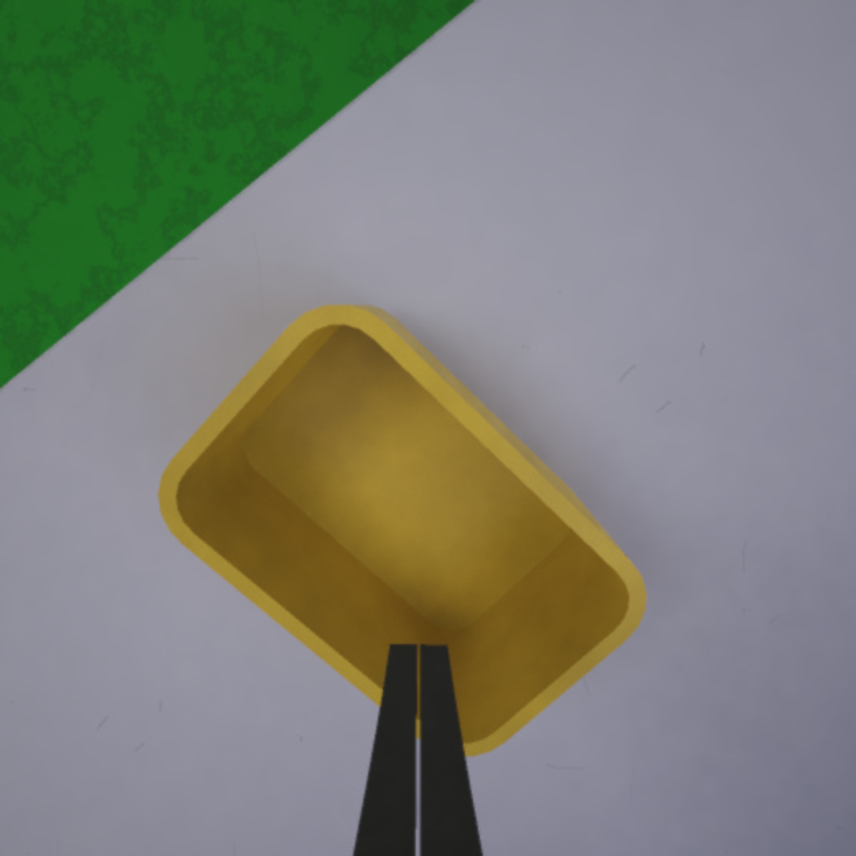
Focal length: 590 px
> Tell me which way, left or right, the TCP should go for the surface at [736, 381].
It's right for the surface at [736, 381].
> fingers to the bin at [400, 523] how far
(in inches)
Looks like 6.0 inches.
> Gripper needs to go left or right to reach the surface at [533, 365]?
Right for the surface at [533, 365].
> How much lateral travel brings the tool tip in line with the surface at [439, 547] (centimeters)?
Something like 1.1 centimeters to the right.
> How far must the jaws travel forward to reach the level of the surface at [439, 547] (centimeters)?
About 15.2 centimeters along the axis.
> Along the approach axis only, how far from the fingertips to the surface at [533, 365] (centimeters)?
Something like 15.4 centimeters.
